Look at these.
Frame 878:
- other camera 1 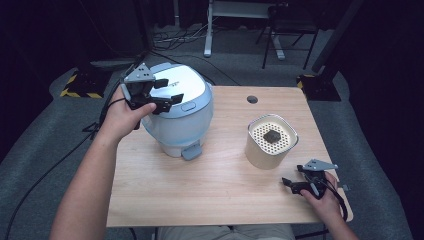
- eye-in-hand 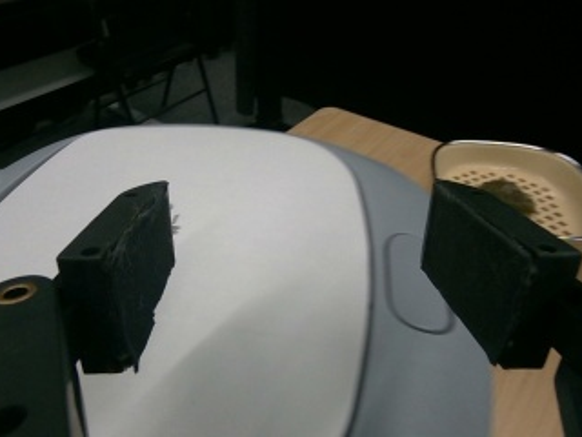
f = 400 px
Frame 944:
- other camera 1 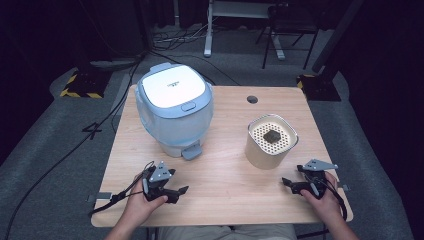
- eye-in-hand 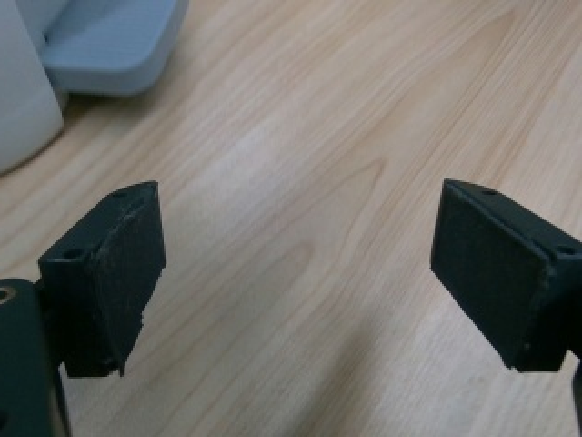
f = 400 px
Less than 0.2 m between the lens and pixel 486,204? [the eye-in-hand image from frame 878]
Yes.
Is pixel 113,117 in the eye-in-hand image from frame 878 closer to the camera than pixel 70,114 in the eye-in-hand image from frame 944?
No.
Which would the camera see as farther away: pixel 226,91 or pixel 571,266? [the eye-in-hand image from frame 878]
Pixel 226,91.
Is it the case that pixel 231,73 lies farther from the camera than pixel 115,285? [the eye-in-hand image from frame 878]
Yes.
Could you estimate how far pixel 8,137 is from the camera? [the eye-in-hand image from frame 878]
1.84 m.
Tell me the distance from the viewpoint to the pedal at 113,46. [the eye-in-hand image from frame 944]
0.13 m.
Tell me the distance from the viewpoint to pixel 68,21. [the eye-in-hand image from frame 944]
0.14 m.
